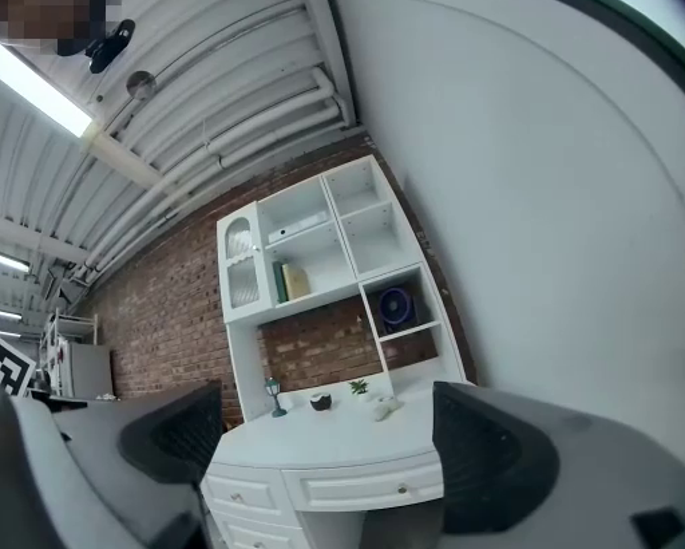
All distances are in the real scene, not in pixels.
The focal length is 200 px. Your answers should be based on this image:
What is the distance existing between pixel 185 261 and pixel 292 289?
130.7 centimetres

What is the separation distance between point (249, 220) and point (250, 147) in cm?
75.9

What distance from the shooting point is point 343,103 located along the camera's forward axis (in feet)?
4.207

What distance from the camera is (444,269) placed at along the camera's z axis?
1124 millimetres

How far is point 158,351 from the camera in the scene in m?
1.326

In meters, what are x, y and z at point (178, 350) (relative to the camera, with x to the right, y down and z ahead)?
(-1.350, 0.618, 1.293)

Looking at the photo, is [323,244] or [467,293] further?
[323,244]

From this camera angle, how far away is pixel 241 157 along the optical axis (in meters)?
1.390

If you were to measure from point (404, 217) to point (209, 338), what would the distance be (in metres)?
1.523

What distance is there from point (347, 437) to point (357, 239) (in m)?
0.986

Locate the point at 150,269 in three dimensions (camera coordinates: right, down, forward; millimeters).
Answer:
(-2041, -84, 1623)

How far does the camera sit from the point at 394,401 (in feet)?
2.137

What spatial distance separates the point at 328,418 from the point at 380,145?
5.781 feet

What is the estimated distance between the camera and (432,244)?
3.898 feet

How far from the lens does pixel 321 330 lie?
1.165 m

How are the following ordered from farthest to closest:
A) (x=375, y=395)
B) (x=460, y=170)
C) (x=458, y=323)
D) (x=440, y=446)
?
1. (x=458, y=323)
2. (x=375, y=395)
3. (x=460, y=170)
4. (x=440, y=446)

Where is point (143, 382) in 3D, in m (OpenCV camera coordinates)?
(-1.918, 1.035, 1.267)

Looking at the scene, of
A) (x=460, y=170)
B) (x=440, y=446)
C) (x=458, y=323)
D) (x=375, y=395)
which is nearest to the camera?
(x=440, y=446)

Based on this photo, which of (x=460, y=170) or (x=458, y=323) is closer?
(x=460, y=170)

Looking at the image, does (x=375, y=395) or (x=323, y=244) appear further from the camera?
(x=323, y=244)

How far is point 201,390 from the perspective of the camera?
0.061 meters

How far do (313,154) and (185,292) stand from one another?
163.9 cm

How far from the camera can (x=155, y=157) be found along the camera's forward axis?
1.307m
